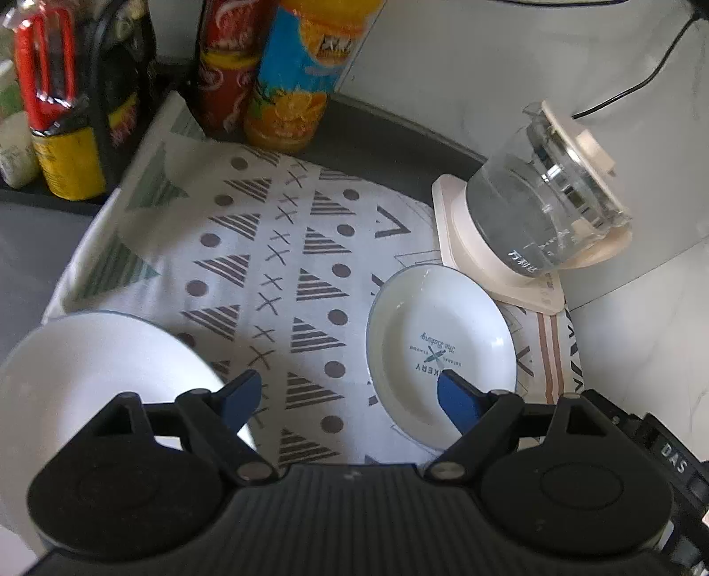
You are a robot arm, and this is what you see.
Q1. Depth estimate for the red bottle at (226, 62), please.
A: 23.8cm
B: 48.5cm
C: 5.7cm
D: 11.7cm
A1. A

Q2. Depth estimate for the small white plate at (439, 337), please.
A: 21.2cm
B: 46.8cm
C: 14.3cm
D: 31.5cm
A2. D

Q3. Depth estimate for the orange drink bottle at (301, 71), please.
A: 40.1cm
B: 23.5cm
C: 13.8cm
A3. B

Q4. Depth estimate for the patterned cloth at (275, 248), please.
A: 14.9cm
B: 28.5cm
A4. B

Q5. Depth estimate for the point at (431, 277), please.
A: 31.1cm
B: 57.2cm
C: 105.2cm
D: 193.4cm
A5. A

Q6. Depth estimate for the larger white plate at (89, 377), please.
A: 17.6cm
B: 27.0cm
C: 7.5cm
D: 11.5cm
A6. A

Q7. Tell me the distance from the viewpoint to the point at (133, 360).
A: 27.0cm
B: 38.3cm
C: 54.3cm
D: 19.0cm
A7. D

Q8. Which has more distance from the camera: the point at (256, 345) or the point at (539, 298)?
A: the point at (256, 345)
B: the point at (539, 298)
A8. B

